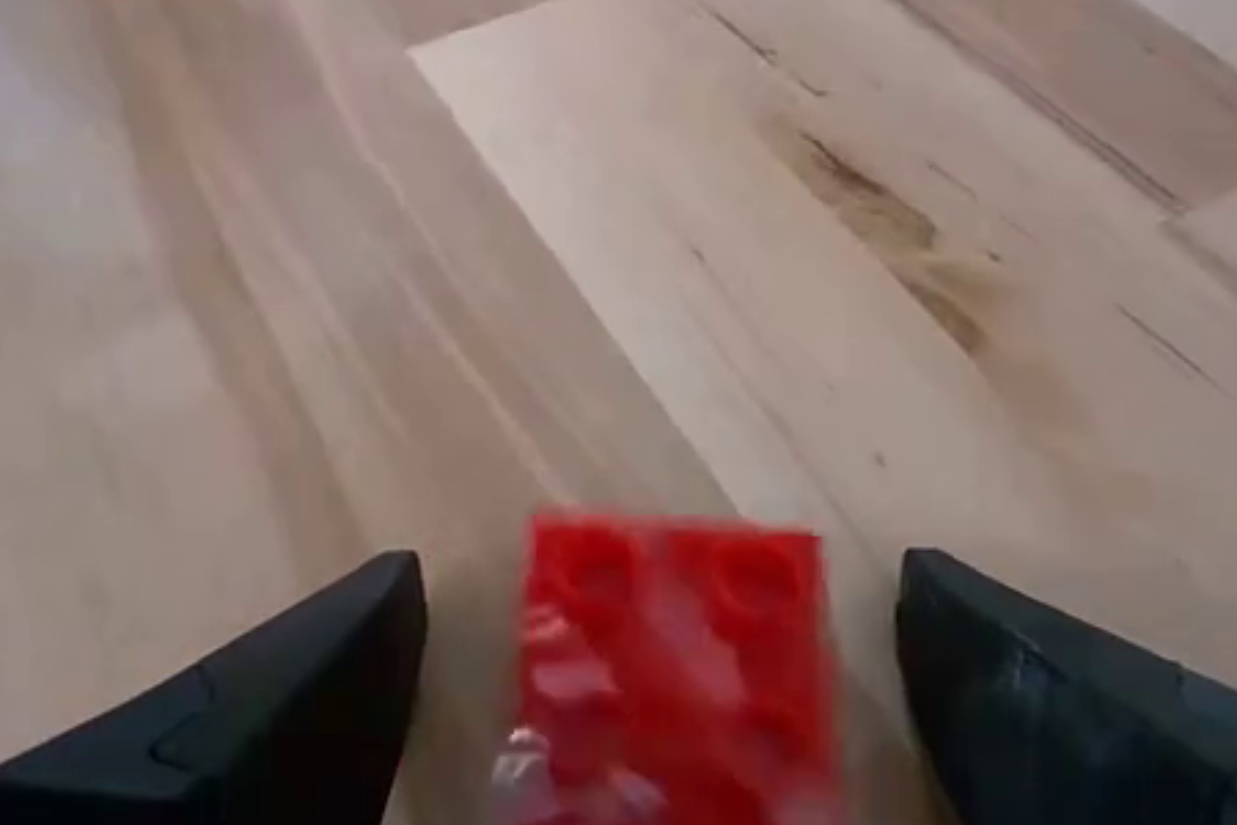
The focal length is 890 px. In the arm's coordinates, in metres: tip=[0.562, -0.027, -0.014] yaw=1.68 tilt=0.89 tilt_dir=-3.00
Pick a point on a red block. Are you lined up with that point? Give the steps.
Red block: at (669, 782)
Spot straight below the gripper: (667, 600)
Error right in the image ≈ -0.002 m
Error up in the image ≈ -0.024 m
Image right, in the arm's axes = (cos(yaw), sin(yaw)) = (cos(1.68), sin(1.68)) = (-0.109, 0.994)
Image up, in the arm's axes = (-sin(yaw), cos(yaw)) = (-0.994, -0.109)
Move = error right · image right + error up · image up = -0.002 · (-0.109, 0.994) + (-0.024) · (-0.994, -0.109) = (0.024, 0.001) m
Target = tip + move = (0.562, -0.027) + (0.024, 0.001) = (0.586, -0.026) m
Length of the move = √(0.024² + 0.001²) = 0.024 m
Lined up (within 0.02 m)? 0.024 ≥ 0.02, so no
